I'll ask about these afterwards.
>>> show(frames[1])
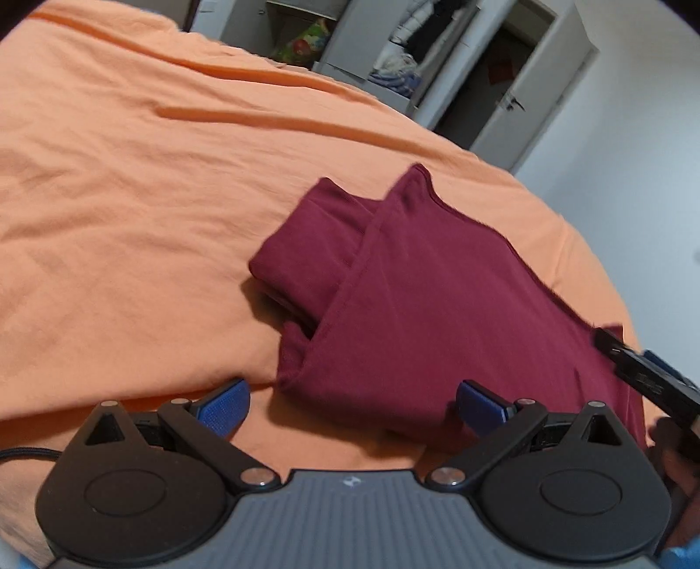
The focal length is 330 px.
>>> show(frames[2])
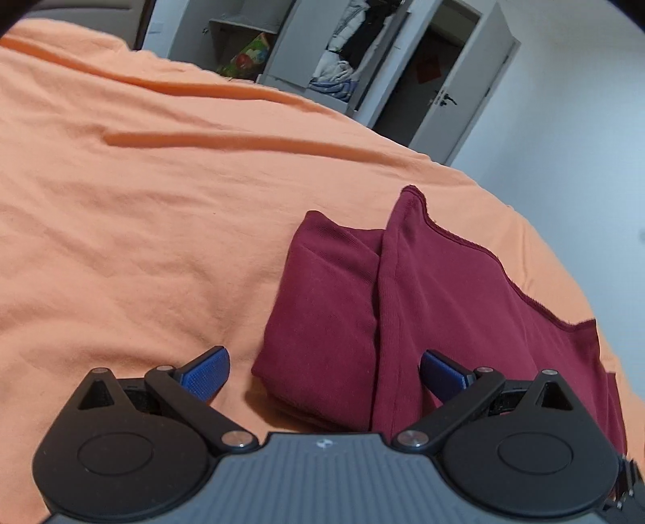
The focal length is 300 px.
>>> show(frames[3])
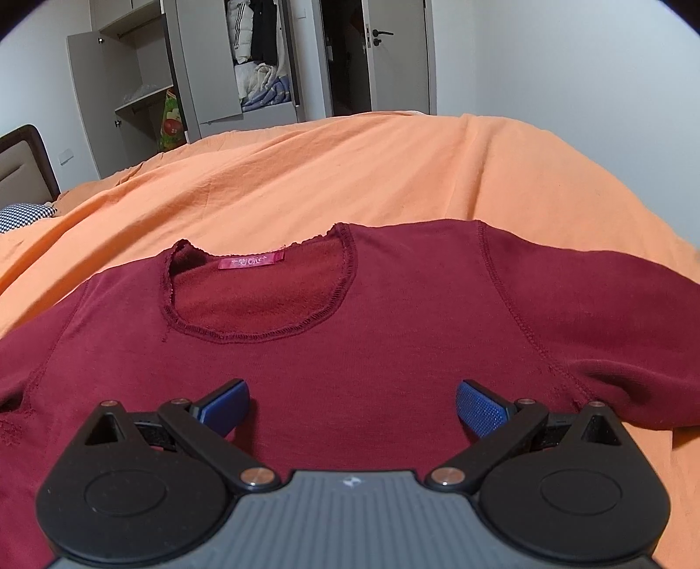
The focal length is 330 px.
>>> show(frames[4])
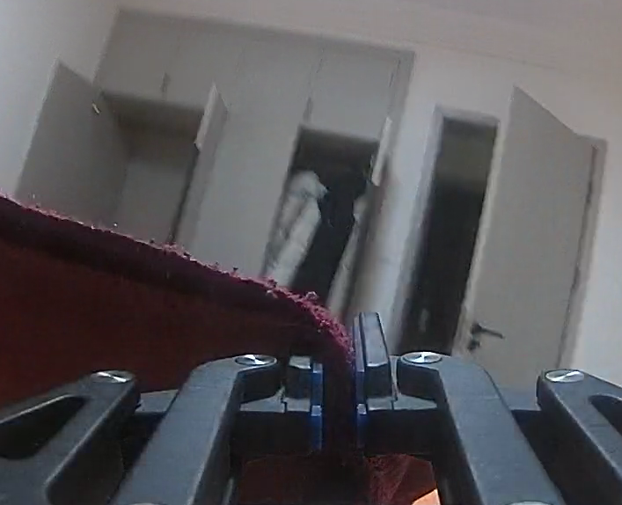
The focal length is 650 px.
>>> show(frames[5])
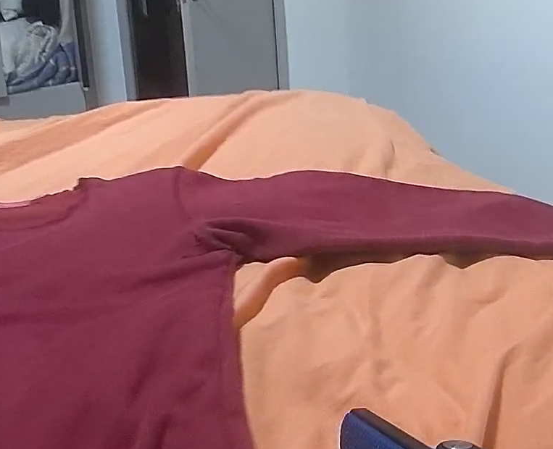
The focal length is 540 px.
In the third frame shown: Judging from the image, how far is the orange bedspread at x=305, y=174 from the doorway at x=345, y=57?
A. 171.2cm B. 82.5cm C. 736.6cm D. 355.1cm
D
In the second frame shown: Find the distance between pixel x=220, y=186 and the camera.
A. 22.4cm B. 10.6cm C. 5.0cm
A
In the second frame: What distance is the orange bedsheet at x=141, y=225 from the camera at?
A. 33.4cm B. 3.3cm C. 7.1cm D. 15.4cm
D
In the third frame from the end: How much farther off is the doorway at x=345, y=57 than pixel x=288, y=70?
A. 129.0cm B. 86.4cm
B
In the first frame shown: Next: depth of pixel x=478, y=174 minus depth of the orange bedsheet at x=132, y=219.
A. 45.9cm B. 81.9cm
A
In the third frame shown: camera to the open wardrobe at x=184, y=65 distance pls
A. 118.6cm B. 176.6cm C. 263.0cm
B
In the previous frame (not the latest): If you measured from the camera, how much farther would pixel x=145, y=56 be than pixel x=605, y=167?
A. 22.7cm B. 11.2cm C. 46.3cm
C
